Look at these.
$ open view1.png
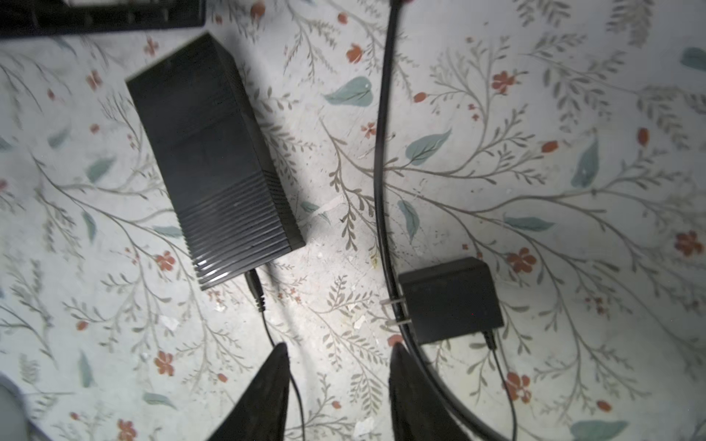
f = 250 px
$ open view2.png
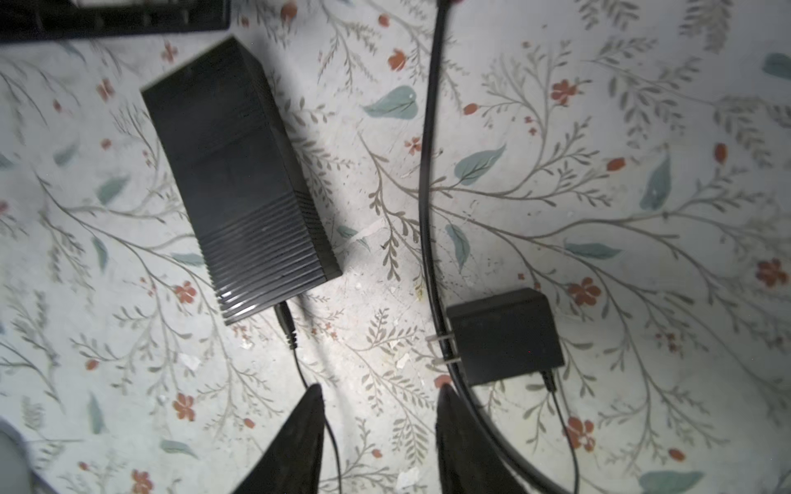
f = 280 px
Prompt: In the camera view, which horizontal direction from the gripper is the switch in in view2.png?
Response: left

